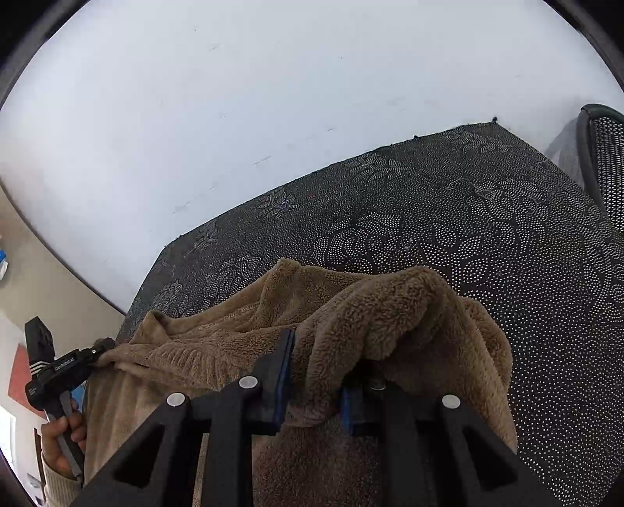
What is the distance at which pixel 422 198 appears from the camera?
215mm

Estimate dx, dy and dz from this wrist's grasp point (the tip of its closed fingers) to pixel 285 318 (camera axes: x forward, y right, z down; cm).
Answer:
(6.0, -2.4, 0.0)

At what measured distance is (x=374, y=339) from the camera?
0.08 metres

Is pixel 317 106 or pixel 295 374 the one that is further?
pixel 317 106

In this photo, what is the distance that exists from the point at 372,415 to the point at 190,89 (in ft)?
1.57

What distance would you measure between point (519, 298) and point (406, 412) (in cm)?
12.0

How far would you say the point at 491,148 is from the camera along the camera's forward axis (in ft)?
0.69

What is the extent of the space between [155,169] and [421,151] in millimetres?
503

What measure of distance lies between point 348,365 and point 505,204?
203 mm

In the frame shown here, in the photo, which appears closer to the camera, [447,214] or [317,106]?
[447,214]

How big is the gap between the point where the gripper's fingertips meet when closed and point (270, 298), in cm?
8.0

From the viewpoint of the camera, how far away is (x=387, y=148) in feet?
1.06

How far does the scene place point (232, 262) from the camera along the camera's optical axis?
31.1 cm

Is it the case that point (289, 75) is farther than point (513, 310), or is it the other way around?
point (289, 75)

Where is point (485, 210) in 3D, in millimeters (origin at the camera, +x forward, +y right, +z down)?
(168, 153, -55)

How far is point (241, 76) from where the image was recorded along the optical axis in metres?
0.27

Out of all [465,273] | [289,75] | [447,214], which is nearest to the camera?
[465,273]

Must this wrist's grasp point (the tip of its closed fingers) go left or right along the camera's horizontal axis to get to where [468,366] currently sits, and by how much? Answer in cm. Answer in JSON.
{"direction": "right", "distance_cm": 6.3}

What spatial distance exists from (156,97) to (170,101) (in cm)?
3.4

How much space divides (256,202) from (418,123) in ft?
1.04

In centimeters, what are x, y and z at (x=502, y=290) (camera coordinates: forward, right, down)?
(12.4, 12.6, 1.2)

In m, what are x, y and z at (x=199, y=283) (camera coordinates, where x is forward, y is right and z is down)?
(0.320, -0.166, 0.016)

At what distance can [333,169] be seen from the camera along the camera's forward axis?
353mm

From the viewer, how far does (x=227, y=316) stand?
21.6 centimetres

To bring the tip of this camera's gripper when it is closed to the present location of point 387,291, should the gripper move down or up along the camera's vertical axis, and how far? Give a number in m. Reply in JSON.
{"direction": "up", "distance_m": 0.029}

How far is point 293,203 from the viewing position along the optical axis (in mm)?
336

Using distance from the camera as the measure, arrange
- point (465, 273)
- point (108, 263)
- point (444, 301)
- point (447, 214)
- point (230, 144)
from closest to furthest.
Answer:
point (444, 301) → point (465, 273) → point (447, 214) → point (230, 144) → point (108, 263)
